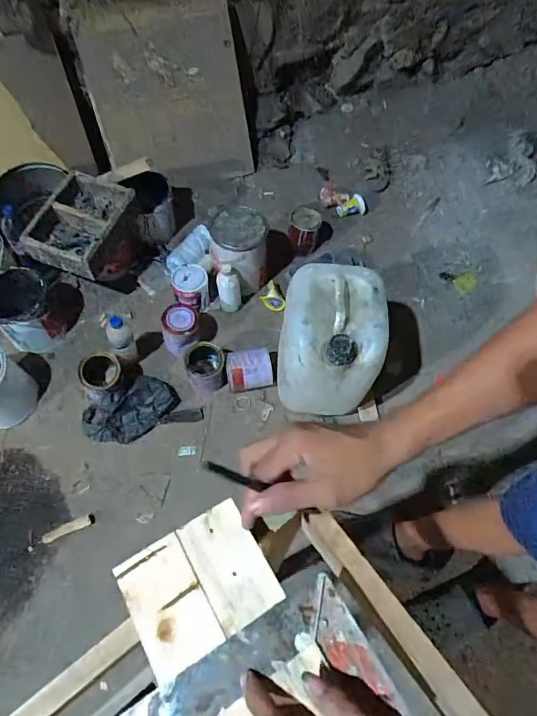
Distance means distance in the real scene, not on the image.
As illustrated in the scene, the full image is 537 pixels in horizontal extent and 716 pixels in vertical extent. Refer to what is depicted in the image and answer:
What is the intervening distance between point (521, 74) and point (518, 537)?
2259 millimetres

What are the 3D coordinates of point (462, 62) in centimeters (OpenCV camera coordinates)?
(88.0, -134.2, 204.3)

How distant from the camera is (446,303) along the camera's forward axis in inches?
62.28

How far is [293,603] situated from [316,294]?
77.8cm

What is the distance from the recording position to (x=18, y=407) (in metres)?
1.300

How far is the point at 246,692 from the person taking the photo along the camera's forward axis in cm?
36.6

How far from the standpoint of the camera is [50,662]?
104.0 centimetres

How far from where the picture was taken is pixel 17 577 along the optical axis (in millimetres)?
1121

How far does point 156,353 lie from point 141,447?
289 millimetres

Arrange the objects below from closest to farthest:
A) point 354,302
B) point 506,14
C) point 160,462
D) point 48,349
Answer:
1. point 354,302
2. point 160,462
3. point 48,349
4. point 506,14

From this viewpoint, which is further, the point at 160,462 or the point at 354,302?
the point at 160,462

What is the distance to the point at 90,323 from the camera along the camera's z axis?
1.490m

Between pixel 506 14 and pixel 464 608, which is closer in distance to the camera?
pixel 464 608

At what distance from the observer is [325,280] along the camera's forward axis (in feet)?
3.617

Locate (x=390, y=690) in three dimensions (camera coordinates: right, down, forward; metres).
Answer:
(0.099, 0.270, 0.385)

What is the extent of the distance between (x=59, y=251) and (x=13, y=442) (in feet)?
1.840

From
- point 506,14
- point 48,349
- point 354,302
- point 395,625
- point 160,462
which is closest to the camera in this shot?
point 395,625

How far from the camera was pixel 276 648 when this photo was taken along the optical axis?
39.5 centimetres

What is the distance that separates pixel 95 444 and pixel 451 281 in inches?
50.50

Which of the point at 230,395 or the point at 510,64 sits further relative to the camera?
the point at 510,64

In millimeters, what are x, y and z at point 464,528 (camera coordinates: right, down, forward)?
(388, 337, 930)

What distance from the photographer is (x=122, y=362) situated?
1314mm

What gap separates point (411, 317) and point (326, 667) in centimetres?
127.6
